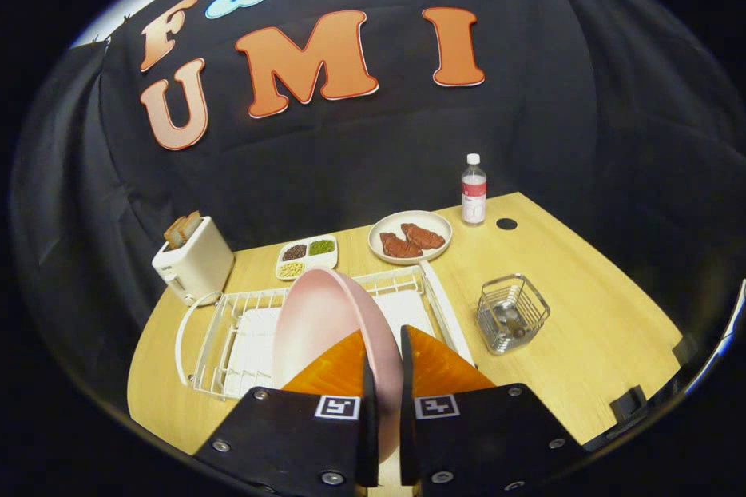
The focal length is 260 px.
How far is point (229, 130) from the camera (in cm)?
58.3
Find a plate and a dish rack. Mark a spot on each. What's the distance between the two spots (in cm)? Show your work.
Plate: pixel (426, 220), depth ≈ 65.5 cm
Dish rack: pixel (241, 326), depth ≈ 40.8 cm
Offset in the image plane ≈ 44.6 cm
Depth offset = 65.5 - 40.8 = 24.7 cm
Straight-line distance = sqrt(offset in the image plane^2 + depth offset^2) = sqrt(44.6^2 + 24.7^2) = 51.0 cm
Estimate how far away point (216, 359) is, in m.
0.328
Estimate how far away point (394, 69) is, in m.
0.558
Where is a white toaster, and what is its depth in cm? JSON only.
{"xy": [192, 266], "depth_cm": 42.0}
